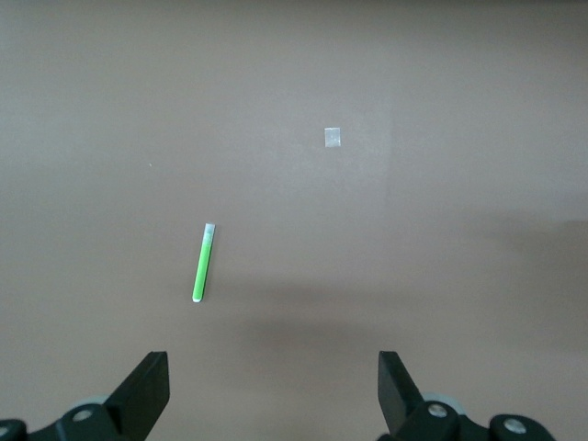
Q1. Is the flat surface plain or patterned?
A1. plain, with soft shadows

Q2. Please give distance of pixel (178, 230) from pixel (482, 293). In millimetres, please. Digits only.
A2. 497

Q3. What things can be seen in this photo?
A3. a green and white pen, a small pale square, two black gripper fingers

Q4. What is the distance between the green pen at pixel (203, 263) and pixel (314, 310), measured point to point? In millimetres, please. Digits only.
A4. 195

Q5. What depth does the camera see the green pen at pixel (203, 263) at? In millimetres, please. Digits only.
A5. 572

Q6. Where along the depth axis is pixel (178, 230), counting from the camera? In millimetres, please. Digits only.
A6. 576

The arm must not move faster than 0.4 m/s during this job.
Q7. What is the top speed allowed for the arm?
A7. 0.4 m/s

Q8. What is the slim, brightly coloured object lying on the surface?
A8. It looks like a pen or marker.

